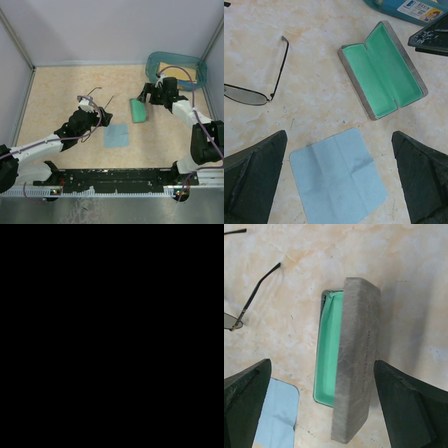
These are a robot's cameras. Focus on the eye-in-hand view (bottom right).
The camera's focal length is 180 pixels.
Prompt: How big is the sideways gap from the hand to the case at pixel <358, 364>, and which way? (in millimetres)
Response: I'd say 33 millimetres to the right.

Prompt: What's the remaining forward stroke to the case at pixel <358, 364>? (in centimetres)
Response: Roughly 1.1 centimetres.

